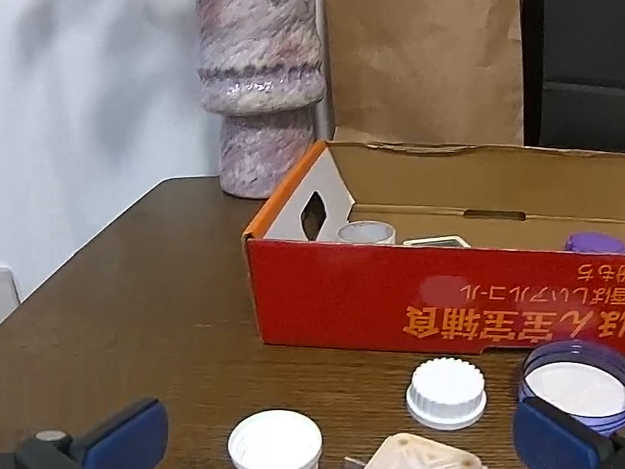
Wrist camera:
**Question:** depth relative to the camera, the white lid at [447, 388] vs the purple lid at [597, 238]: farther or closer?
**Answer:** closer

**Question:** Horizontally, relative to the purple lid at [597, 238], is the white lid at [447, 388] left or right in the picture?
**Answer:** left

**Question:** If the robot picked up the purple lid at [597, 238] and carried it over to the white lid at [447, 388], would it move up or down in the image?
**Answer:** down

**Question:** Is the white lid at [447, 388] less wide than 6 cm? Yes or no?
**Answer:** yes

